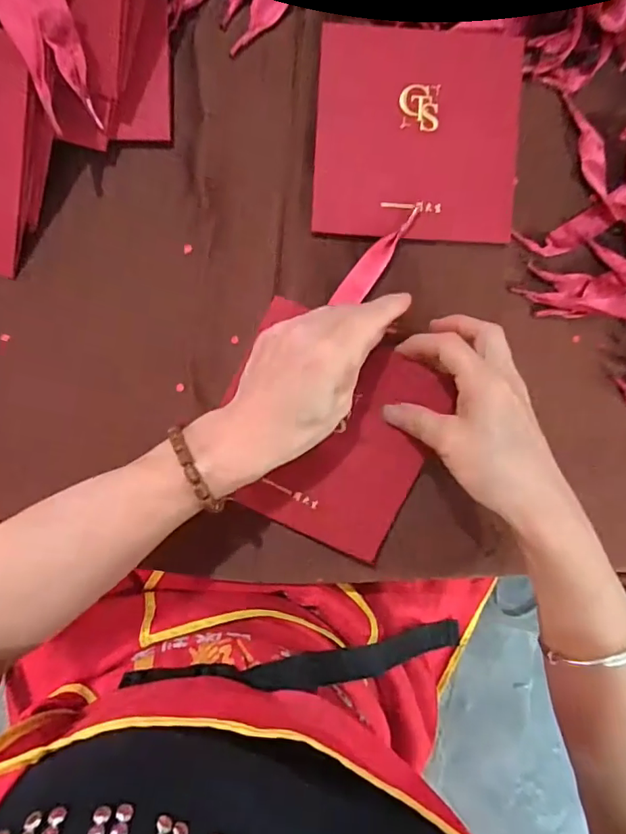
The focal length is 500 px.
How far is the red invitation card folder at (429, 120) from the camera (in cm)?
34.3
